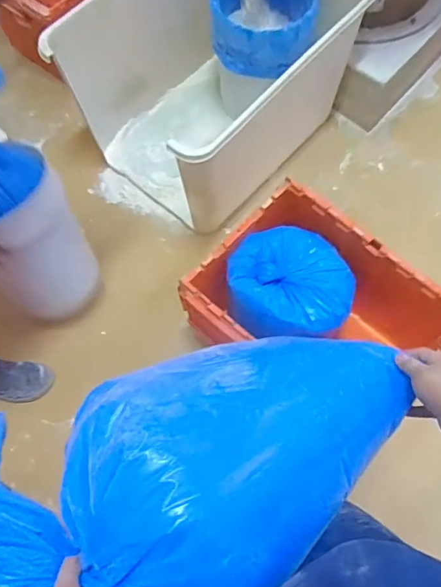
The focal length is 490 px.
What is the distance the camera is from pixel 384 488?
3.360ft

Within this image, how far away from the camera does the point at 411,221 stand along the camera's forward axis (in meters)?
1.624

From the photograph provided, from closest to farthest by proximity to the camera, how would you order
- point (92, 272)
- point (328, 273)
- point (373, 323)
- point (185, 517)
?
1. point (185, 517)
2. point (328, 273)
3. point (373, 323)
4. point (92, 272)

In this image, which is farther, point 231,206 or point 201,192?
point 231,206

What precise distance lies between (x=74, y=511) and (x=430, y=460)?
78.0 centimetres

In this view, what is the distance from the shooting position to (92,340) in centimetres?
157.1

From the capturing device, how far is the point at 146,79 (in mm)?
1715

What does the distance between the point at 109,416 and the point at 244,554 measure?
18.8 cm

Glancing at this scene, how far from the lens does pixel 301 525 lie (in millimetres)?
463

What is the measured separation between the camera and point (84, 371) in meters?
1.537

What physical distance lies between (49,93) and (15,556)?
218.6cm

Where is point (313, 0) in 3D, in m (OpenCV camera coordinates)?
(0.280, -0.858, 1.591)

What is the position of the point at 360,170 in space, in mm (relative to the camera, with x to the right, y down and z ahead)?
(494, -421, 1774)

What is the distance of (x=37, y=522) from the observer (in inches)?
19.79

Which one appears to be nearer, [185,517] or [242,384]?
[185,517]

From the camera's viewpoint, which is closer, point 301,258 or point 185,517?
point 185,517

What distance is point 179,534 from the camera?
415mm

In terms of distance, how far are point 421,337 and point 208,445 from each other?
103.0 centimetres

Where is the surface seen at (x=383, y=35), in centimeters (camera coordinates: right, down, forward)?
(53.6, -83.0, 171.7)

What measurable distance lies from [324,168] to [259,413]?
4.752 ft

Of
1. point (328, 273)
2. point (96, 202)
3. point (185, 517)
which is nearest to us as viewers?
point (185, 517)

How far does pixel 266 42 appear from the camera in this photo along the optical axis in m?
1.555

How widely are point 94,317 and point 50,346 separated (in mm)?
168
